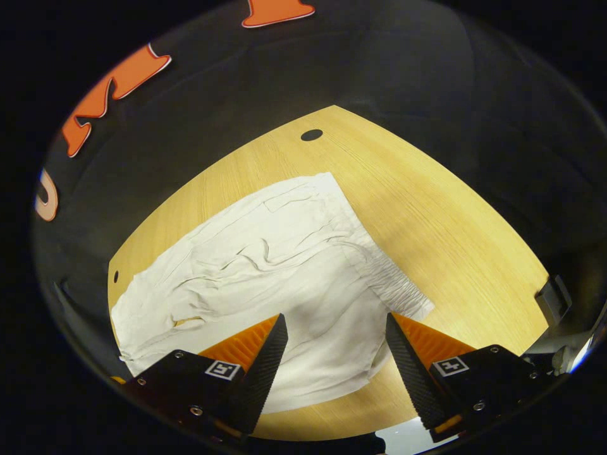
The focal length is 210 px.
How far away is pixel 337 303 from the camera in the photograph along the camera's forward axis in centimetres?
22.1

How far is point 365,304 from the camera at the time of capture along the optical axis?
0.210 m

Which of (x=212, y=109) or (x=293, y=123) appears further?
(x=293, y=123)

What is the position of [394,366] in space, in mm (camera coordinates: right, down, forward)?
(99, 183, 164)

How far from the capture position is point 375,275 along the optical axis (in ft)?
0.734

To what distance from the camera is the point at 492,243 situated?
0.639ft

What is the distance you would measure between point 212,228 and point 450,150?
777 mm

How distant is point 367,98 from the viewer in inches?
18.86

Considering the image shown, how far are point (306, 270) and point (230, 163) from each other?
15.34 inches

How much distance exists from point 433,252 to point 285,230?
0.709ft

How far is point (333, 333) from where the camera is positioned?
0.665 feet

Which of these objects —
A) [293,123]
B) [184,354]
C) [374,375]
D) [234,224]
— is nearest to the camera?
[184,354]

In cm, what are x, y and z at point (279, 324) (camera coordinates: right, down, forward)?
(-1.9, 7.9, 13.1)

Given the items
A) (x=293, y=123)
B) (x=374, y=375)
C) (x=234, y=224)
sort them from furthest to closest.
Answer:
(x=293, y=123), (x=234, y=224), (x=374, y=375)

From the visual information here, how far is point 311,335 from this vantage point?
21.0 cm

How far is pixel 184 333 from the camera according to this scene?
0.262m

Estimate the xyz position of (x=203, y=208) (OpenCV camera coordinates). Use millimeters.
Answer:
(-230, -49, 421)

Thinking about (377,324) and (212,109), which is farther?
(212,109)

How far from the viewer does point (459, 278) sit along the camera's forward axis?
0.194 meters

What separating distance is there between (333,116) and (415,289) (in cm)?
49.9

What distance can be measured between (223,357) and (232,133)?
536 mm

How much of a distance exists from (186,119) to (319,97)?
35.4 cm

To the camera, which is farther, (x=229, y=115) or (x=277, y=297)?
(x=229, y=115)
